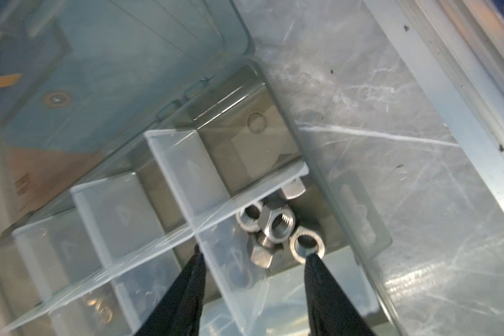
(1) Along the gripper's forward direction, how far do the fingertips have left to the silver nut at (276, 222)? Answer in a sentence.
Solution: The forward offset of the silver nut at (276, 222) from the gripper's fingertips along the tool axis is 5.5 cm.
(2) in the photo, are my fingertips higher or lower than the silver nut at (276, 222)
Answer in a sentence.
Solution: The fingertips are lower in the photo.
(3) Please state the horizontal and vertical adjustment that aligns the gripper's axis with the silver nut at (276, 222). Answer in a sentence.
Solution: The in-plane displacement from the gripper axis to the silver nut at (276, 222) amounts to 1.4 cm to the right and 3.2 cm down.
